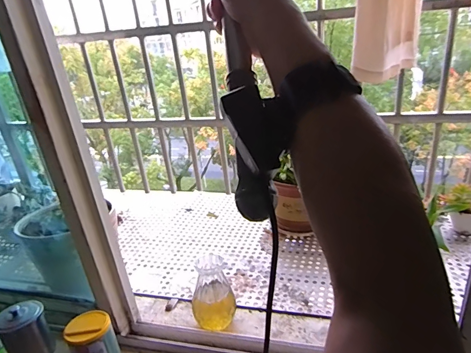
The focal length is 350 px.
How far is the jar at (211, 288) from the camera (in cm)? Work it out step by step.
Endpoints: (214, 254), (213, 331)
Physical size ≈ 15.6 cm
Apparent size = √((214 − 213)² + (331 − 254)²) = 77 px
Depth = focal length × physical size ÷ apparent size = 350 × 15.6 ÷ 77 = 70.9 cm
